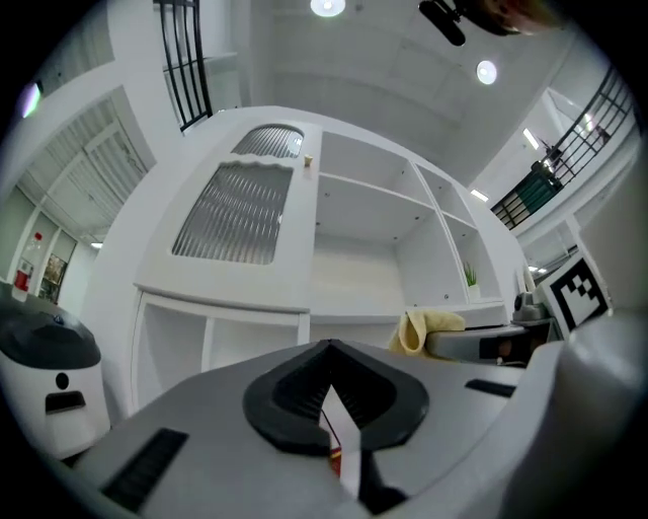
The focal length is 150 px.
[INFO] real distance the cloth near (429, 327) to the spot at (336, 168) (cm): 67.7
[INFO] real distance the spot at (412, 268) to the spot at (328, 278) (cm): 30.5
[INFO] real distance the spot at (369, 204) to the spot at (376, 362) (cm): 43.0
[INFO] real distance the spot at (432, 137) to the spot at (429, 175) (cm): 380.5
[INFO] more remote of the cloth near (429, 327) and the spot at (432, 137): spot at (432, 137)
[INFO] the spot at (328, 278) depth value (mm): 504
